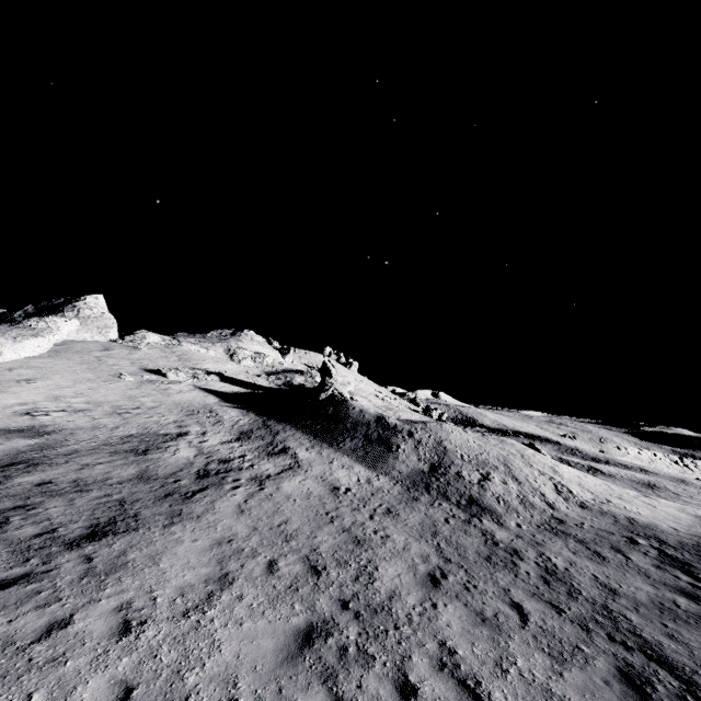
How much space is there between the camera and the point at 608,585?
9.78 metres

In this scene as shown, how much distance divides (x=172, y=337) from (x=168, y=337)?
66.1 inches

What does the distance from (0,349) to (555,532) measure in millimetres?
36399

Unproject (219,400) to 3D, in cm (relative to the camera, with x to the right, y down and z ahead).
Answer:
(-1095, 417, 2933)

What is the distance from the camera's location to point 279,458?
18.8 m

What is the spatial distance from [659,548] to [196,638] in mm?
16023

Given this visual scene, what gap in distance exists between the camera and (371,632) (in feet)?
22.3

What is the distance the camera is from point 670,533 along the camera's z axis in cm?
1491

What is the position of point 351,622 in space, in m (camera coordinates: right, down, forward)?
(0.01, 5.45, 7.02)

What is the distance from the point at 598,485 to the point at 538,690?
22114mm

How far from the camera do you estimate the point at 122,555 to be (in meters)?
8.20

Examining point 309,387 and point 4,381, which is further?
point 309,387

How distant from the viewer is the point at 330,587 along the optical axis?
26.6ft

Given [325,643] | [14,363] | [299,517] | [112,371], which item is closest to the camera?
[325,643]

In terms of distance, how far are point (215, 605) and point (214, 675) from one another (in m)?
1.73

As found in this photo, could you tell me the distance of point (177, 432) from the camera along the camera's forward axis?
2056 centimetres

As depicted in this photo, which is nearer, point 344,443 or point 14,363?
point 344,443

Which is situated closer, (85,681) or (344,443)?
(85,681)

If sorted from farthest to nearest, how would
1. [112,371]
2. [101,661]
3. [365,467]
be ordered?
[112,371] → [365,467] → [101,661]

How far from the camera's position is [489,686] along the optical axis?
5.81 meters

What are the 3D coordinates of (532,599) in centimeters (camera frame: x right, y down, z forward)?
(450, 614, 864)

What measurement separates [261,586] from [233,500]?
529 centimetres

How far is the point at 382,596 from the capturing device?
8070 millimetres
